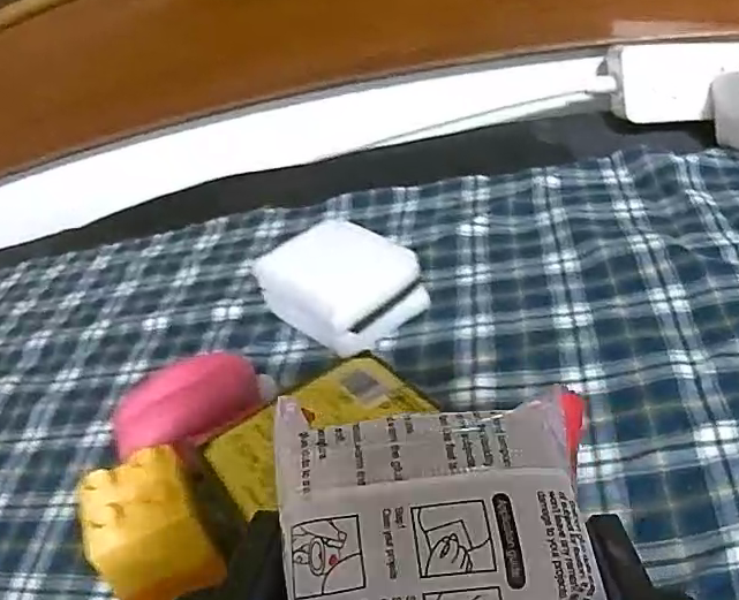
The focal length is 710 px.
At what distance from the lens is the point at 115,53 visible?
41.0 cm

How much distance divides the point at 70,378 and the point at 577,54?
328 mm

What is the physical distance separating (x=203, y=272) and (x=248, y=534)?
27.5 cm

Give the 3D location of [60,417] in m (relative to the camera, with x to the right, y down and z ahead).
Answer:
(-0.136, 0.049, 0.288)

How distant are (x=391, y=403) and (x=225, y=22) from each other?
0.955 feet

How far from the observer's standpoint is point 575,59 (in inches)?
15.44

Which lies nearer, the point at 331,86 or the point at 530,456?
the point at 530,456

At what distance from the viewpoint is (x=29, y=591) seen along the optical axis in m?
0.208

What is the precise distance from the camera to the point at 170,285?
366mm

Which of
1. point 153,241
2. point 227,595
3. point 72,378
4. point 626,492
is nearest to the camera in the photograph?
point 227,595

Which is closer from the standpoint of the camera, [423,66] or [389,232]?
[389,232]

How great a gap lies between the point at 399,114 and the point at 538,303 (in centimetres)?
19.2

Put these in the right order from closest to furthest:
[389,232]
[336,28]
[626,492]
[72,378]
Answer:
[626,492] → [72,378] → [389,232] → [336,28]

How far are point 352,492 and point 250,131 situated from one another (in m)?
0.364

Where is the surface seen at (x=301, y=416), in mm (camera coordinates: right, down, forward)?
(-12, 20, 124)

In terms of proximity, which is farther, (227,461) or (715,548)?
(227,461)

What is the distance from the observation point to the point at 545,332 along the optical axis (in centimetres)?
25.8

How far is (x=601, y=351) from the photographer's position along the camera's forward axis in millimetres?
242

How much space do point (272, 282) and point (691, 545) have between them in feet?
0.625

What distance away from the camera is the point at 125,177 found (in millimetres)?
464

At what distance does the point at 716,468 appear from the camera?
18.4cm

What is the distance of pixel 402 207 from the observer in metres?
0.374

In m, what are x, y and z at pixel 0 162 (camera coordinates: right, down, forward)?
(-0.269, -0.102, 0.461)
